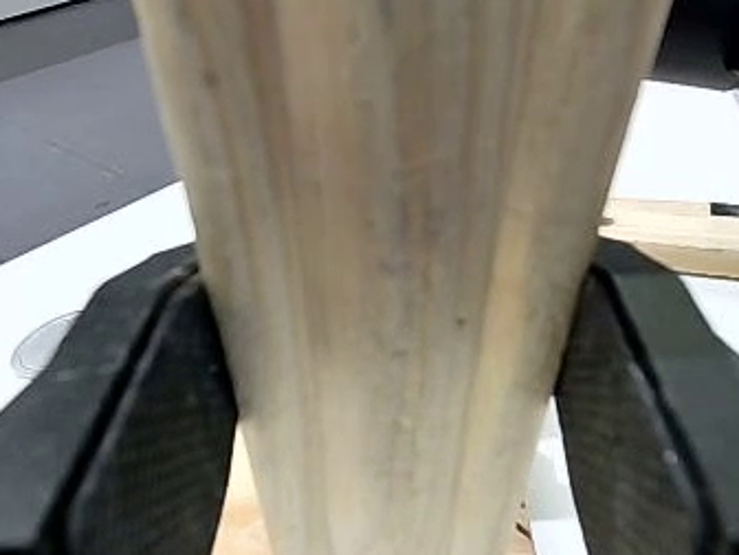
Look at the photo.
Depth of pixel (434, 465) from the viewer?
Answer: 8.6 cm
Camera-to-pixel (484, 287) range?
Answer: 6.9 cm
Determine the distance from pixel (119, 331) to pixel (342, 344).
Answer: 2.2 cm
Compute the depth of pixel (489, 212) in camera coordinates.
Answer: 6.4 cm
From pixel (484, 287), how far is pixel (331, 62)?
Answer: 2.8 cm
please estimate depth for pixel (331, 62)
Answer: 5.6 cm
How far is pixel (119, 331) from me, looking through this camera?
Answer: 6.8 cm
